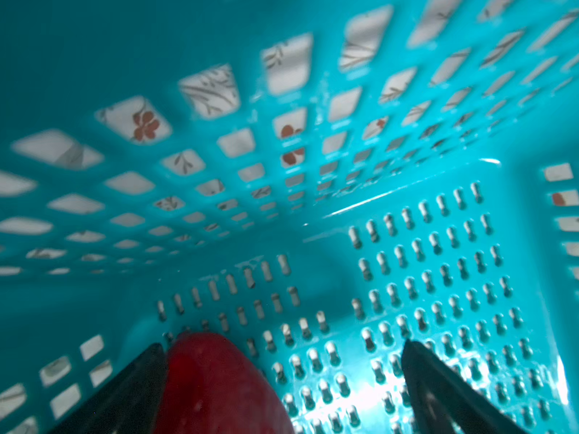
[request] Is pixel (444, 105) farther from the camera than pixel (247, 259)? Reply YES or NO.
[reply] NO
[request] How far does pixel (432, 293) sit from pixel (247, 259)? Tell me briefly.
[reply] The distance is about 9.3 cm.
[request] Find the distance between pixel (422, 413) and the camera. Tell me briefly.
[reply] Its depth is about 8.4 cm.
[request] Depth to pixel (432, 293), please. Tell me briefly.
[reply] I'd estimate 12.3 cm.
